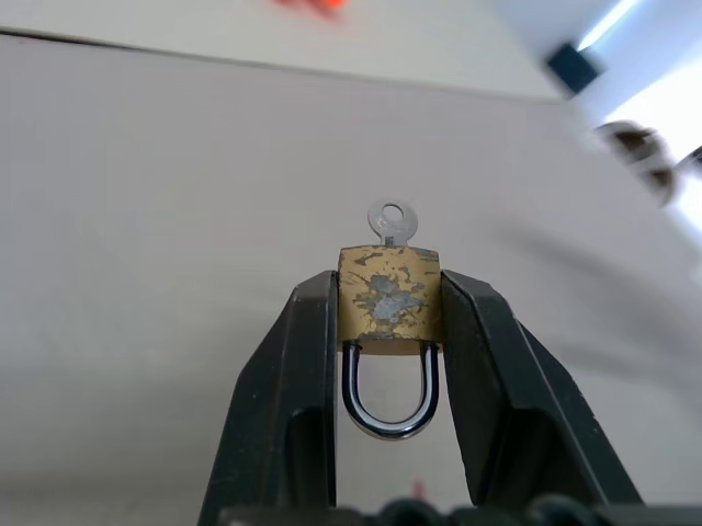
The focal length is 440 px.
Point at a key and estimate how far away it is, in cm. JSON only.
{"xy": [391, 223], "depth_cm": 10.8}
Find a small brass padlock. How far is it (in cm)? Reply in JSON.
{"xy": [388, 298], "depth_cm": 9.1}
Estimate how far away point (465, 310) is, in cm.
7.9
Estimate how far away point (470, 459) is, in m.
0.07
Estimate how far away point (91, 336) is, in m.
0.11
